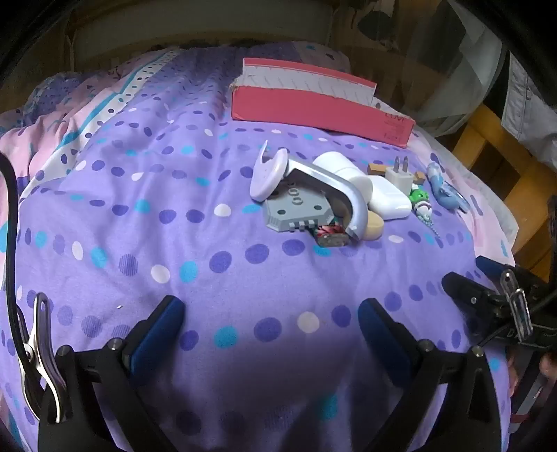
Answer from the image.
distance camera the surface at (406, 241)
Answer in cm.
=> Estimated at 15.1 cm.
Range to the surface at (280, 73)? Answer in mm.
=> Its depth is about 249 mm.
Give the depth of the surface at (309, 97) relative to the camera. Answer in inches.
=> Roughly 8.4 in from the viewpoint.
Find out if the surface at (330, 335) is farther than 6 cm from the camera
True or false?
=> true
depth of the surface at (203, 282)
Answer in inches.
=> 4.3 in or so.
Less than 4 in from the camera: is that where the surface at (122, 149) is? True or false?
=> false
